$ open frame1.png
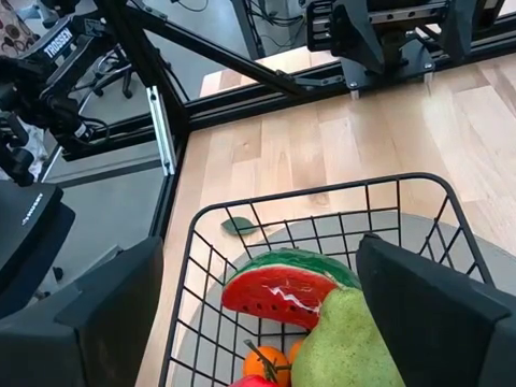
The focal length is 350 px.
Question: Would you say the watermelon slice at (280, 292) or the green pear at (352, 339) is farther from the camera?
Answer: watermelon slice

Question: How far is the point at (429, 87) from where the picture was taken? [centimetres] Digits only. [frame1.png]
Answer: 53.9

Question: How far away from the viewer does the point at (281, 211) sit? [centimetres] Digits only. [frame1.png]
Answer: 47.8

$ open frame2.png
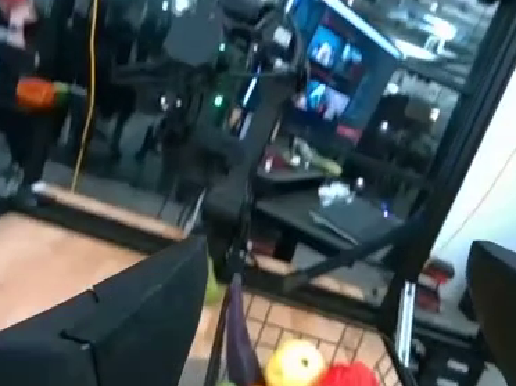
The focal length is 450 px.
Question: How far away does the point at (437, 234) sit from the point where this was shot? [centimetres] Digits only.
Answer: 85.1

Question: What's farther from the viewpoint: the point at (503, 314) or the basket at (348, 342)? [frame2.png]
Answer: basket at (348, 342)

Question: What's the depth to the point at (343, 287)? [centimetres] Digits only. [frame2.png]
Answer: 97.5

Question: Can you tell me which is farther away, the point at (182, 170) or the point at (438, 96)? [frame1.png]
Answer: point at (182, 170)

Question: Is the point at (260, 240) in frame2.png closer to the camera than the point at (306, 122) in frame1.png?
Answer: no

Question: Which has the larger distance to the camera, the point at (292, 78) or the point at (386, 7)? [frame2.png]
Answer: point at (386, 7)

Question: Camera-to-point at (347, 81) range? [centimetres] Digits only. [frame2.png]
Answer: 131.2

